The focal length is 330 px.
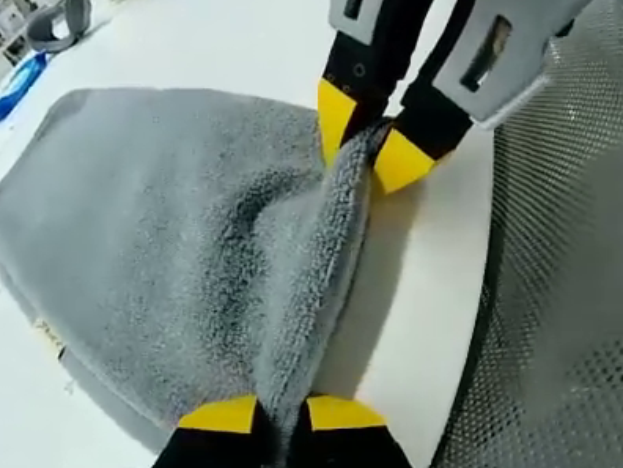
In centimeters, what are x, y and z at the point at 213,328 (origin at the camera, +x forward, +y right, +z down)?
(12.8, -4.0, 3.8)

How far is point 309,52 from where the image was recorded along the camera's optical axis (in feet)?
0.77

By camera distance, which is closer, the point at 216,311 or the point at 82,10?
the point at 216,311

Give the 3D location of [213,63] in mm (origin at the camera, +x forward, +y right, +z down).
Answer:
(256, -84, -149)

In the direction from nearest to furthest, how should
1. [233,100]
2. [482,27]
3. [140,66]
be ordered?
[482,27], [233,100], [140,66]

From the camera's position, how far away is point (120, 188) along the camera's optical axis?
17.7cm

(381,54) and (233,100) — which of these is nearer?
(381,54)

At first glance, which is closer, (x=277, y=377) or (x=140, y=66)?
(x=277, y=377)

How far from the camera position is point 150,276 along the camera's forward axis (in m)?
0.14

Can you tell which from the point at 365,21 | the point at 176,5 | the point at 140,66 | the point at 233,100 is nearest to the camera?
the point at 365,21

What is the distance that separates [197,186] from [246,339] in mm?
83

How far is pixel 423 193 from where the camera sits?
0.16 metres

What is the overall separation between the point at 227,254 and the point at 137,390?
0.239 ft

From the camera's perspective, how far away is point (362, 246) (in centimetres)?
15.2

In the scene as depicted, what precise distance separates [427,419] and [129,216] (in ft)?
0.58

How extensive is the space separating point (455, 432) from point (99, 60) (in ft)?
1.74

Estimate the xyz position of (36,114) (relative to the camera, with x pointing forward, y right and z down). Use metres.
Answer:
(0.325, -0.380, -0.173)

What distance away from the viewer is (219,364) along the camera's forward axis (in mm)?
120

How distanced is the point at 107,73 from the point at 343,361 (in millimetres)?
399

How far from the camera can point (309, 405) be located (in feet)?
0.31

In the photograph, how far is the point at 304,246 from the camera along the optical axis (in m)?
0.13

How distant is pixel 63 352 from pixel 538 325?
251 millimetres

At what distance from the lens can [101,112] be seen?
0.22 m
